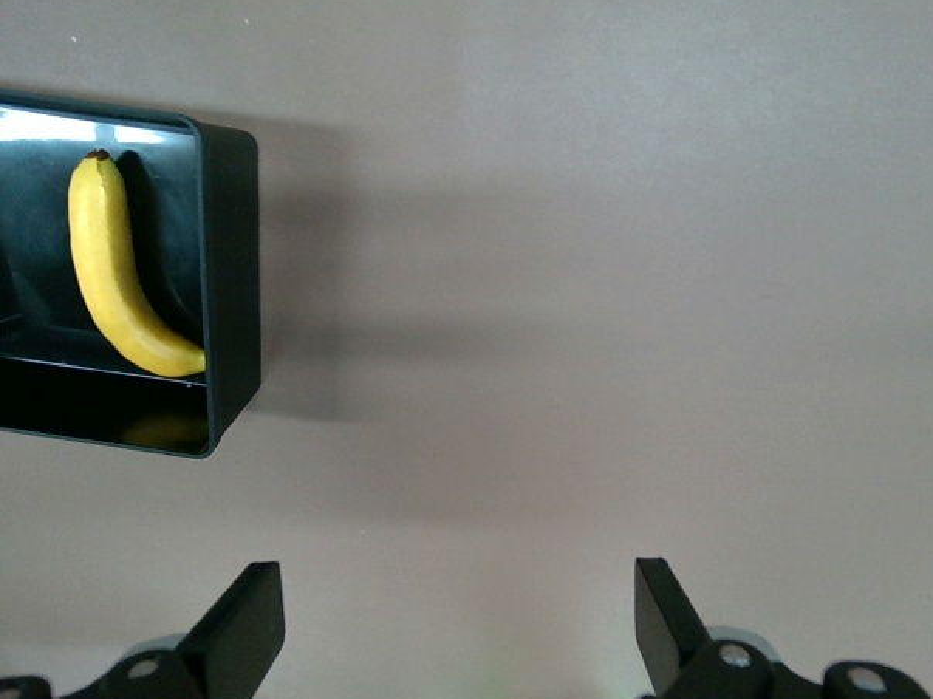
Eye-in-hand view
**How far left/right must the TCP travel to sit in line with the curved yellow banana located at 126,319 (inches)?**
left 11.2 inches

**Advance the TCP 30 inches along its approach direction: would it remain short of the curved yellow banana located at 126,319?**
no

**What up/down adjustment of the end effector, in its own frame, centers it on the curved yellow banana located at 126,319 (inches)?**
up 2.0 inches

